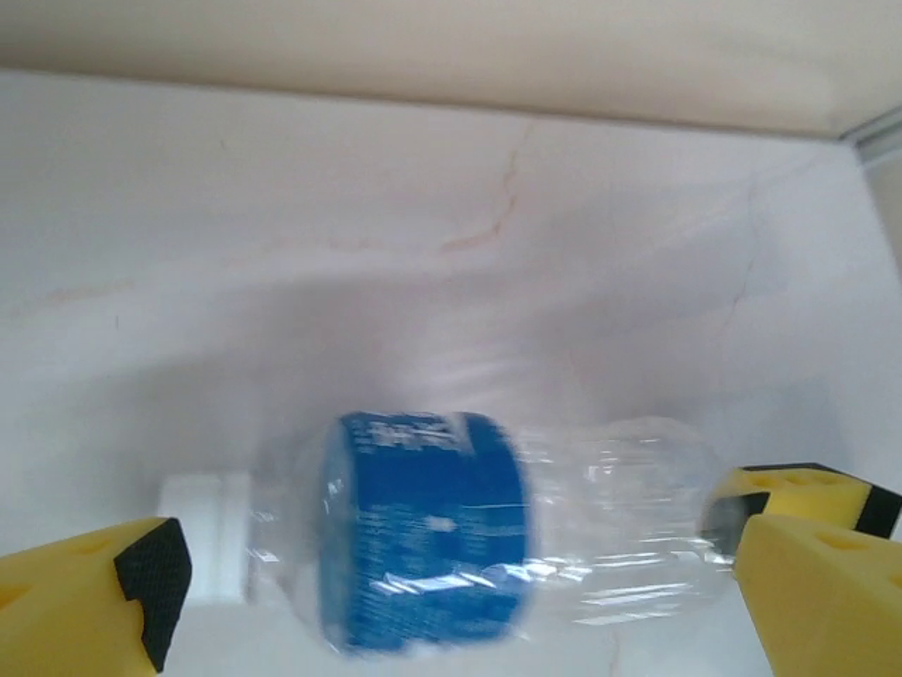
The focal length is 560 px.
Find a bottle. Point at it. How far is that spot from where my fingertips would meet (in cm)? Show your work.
Where the fingertips would meet: at (461, 544), depth ≈ 9.4 cm
Bottle: at (409, 532), depth ≈ 13.5 cm
Ahead = object depth − fingertip depth = 13.5 − 9.4 = 4.1 cm
Right of the fingertips ≈ -1.2 cm
Down from the fingertips ≈ 1.3 cm
Total distance = √(ahead² + right² + down²) = √(4.1² + (-1.2)² + 1.3²) = 4.5 cm
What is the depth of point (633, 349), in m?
0.29
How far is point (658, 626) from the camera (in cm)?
25.4
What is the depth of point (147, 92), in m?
0.18
